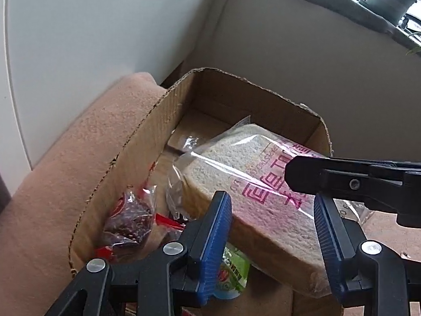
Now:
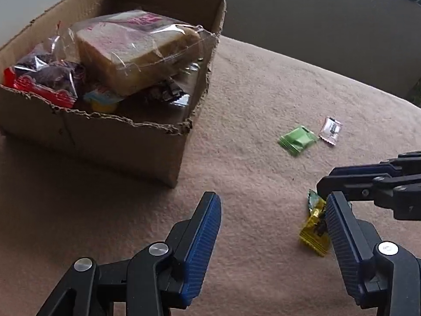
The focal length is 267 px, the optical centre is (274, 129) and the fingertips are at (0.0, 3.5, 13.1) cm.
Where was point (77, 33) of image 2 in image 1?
[184, 173]
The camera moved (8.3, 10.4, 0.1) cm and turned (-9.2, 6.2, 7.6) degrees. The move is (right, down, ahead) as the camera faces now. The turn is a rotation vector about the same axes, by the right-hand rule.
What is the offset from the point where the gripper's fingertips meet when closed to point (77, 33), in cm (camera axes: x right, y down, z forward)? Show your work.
In image 1: (184, 173)
Lens distortion: too large to triangulate
Depth by eye: about 18.2 cm
Right of the camera: about -17.9 cm
Down from the camera: about -8.7 cm
From the fingertips = (right, down, depth) - fingertips = (-17.9, -8.7, 18.2) - (0.0, 3.5, 13.1) = (-17.9, -12.2, 5.1) cm
If I closed now, would that point be between the fingertips? no
